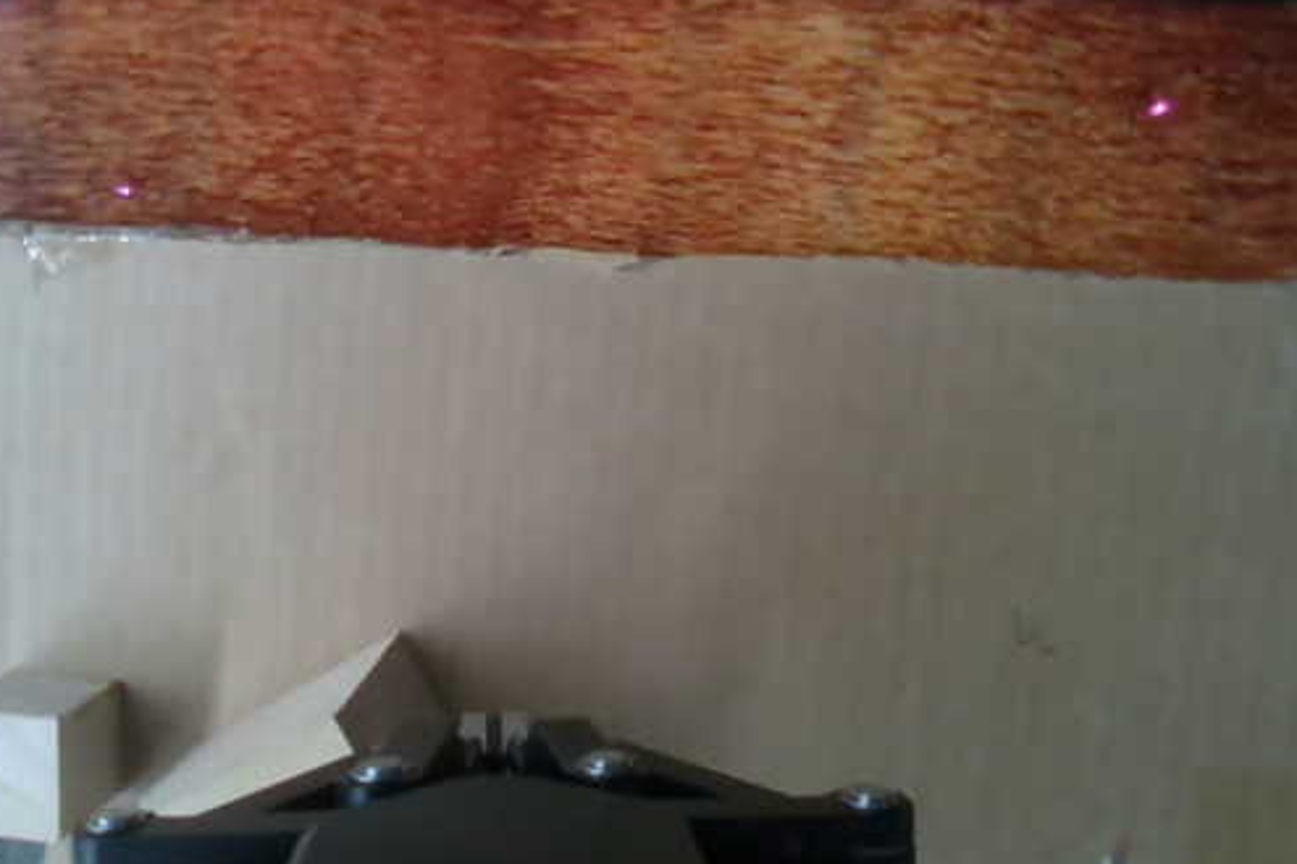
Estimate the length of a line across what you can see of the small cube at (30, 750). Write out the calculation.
Actual span: about 3.9 cm
Edges: (30, 673), (30, 839)
Span in the image = 839 - 673 = 166 px
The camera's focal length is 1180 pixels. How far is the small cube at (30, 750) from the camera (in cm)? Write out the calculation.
Distance = focal length * actual span / span in the image = 1180 * 3.9 / 166 = 27.7 cm
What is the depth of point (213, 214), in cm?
29.1
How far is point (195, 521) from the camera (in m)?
0.291
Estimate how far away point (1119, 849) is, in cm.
26.7
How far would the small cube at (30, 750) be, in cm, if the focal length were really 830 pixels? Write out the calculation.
Distance = focal length * actual span / span in the image = 830 * 3.9 / 166 = 19.5 cm
